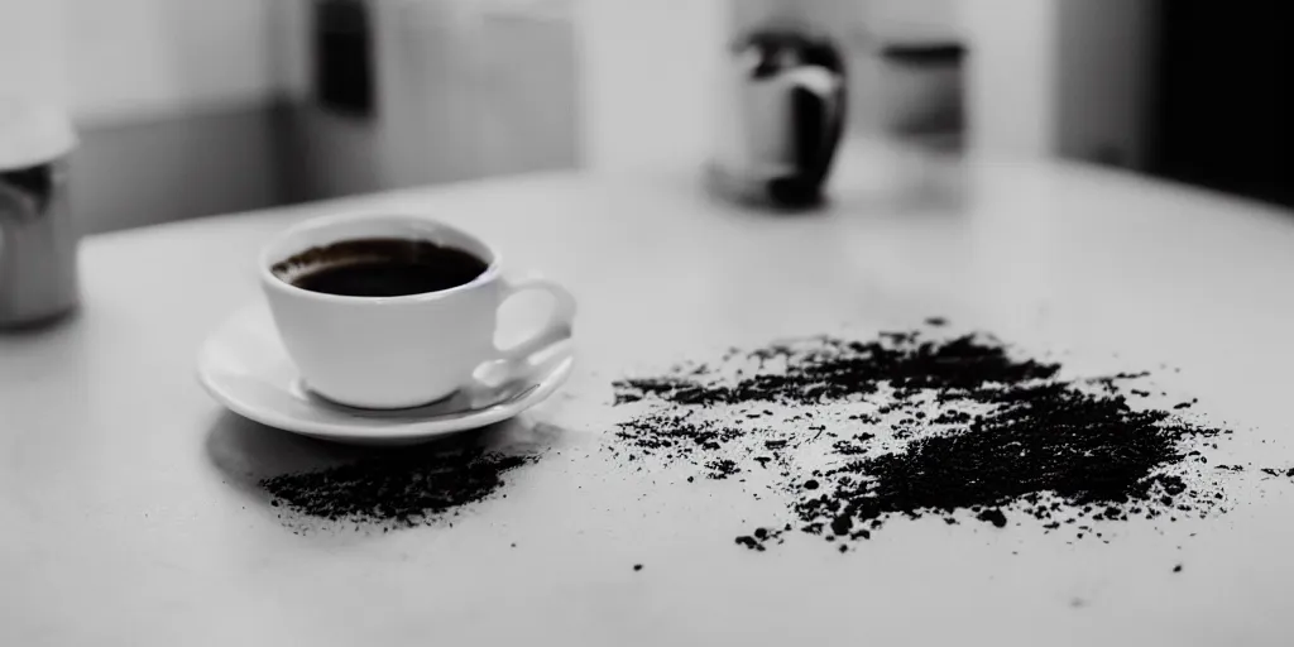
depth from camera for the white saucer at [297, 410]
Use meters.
around 0.691 meters
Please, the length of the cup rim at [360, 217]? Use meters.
around 0.091 meters
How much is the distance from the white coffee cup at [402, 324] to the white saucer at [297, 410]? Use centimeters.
around 5.6 centimeters
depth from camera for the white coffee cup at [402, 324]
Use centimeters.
around 67.2 centimeters
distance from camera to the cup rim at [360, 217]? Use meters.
around 0.736 meters
